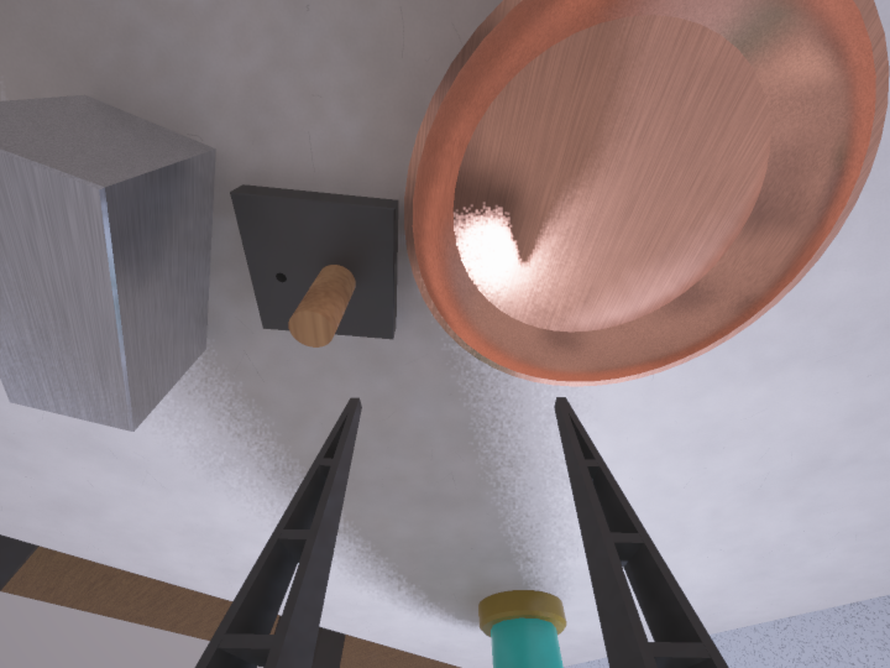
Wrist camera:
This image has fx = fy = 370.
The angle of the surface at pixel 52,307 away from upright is 90 degrees.
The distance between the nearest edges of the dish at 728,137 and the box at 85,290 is 7.1 centimetres.
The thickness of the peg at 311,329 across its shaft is 1.5 centimetres.
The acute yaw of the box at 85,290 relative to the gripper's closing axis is 66 degrees.
